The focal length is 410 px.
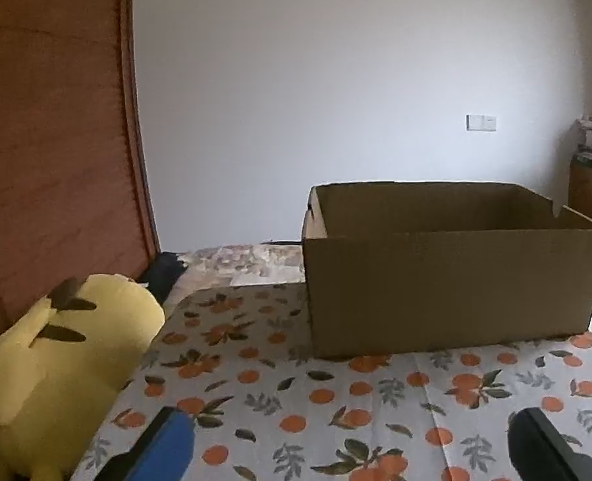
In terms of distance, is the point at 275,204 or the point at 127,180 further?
the point at 275,204

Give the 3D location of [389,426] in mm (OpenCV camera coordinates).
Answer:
(70, 142, 282)

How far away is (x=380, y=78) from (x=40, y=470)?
2.107 meters

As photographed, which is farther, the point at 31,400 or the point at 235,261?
the point at 235,261

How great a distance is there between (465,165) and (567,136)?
688 mm

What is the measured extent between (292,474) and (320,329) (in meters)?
0.147

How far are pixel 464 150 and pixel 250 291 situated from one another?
6.162 feet

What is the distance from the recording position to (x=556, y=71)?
183.1 centimetres

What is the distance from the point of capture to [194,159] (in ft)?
7.234

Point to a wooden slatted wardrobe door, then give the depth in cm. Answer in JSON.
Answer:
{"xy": [40, 112], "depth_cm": 73.4}

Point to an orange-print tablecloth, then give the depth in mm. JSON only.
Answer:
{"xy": [395, 454], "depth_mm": 252}

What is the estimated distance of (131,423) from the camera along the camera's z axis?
1.017 ft

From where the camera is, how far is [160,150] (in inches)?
86.75

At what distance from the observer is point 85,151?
92.9cm

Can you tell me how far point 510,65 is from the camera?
6.126 feet

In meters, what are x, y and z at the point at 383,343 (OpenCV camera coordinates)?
(0.083, 0.098, 0.370)

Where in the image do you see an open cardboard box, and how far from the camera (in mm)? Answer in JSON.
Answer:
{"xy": [452, 283], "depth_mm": 343}

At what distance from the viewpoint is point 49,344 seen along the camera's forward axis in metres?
0.544

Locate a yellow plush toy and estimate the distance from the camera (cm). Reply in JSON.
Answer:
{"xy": [60, 362], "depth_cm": 51.6}

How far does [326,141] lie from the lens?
2117 millimetres

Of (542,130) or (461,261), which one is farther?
(542,130)
